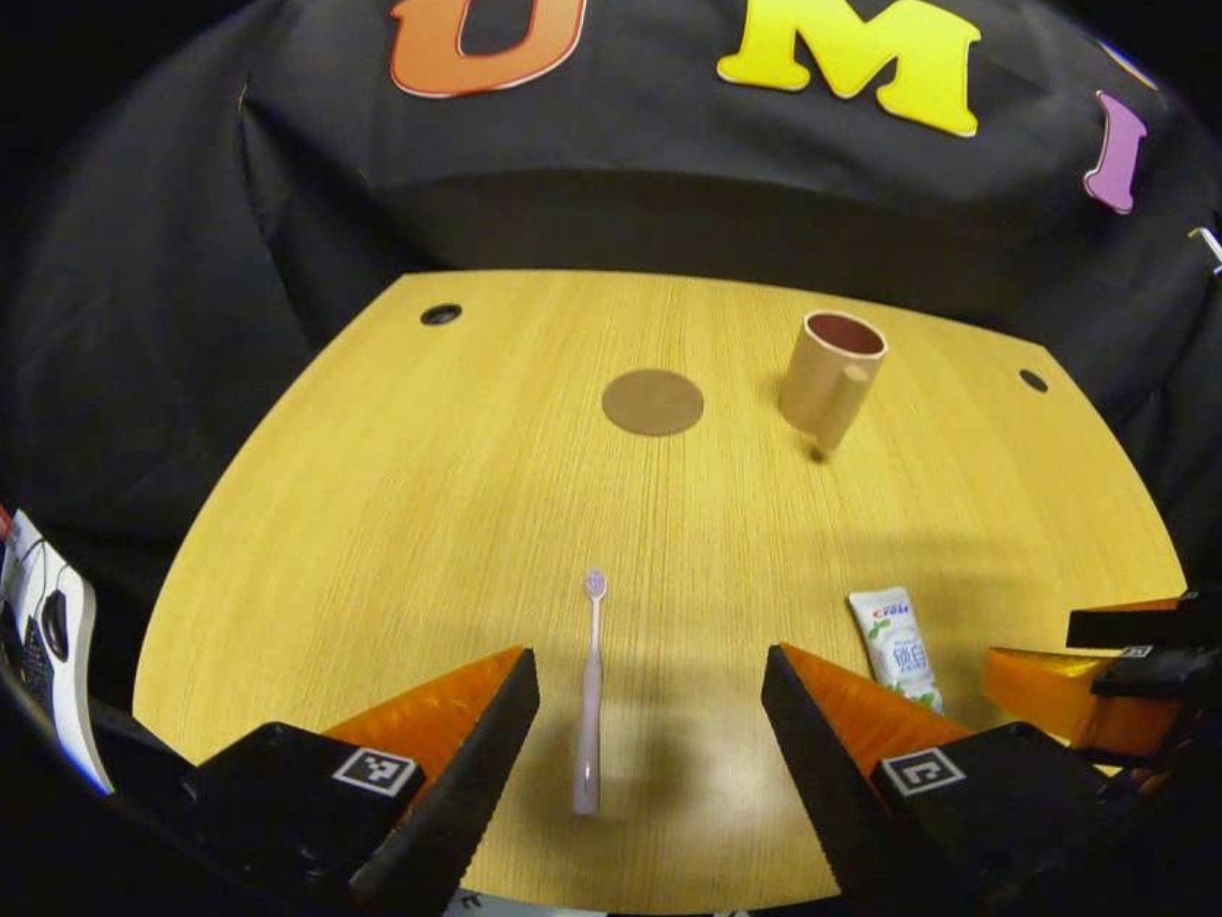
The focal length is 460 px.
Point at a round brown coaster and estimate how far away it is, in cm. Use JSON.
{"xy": [654, 398], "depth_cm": 37.8}
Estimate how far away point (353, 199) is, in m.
0.414
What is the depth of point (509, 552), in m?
0.271
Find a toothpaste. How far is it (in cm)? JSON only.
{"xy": [880, 606], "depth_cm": 24.5}
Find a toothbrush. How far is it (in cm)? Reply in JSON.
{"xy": [595, 576], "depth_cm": 25.8}
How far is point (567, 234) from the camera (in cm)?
50.6
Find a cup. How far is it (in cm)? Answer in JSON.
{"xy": [816, 401], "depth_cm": 33.5}
